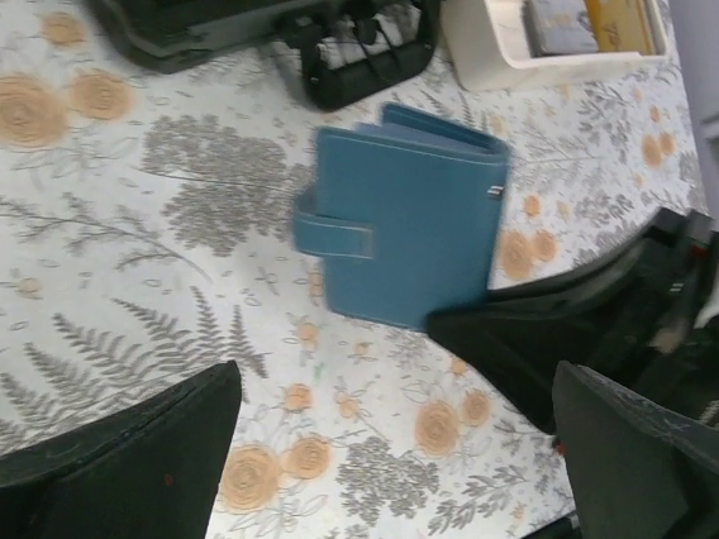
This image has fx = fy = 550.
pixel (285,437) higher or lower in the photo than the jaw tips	Lower.
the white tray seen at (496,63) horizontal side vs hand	Right.
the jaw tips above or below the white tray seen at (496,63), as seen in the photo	Below.
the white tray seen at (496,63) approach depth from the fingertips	14 in.
